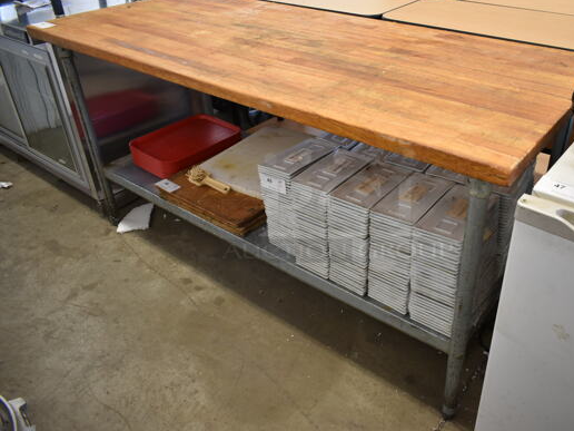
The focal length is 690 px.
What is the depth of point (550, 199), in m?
1.688
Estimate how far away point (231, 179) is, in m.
2.882
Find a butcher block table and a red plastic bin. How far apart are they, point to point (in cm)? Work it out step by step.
Butcher block table: at (340, 98), depth ~ 200.7 cm
Red plastic bin: at (182, 144), depth ~ 323.5 cm
Gap across the image ~ 73.3 cm
Depth gap = 323.5 - 200.7 = 122.8 cm
Straight-line distance = sqrt(gap across the image**2 + depth gap**2) = sqrt(73.3**2 + 122.8**2) = 143.0 cm
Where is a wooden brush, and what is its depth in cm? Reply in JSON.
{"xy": [206, 179], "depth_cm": 288.8}
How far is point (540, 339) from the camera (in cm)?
180.9
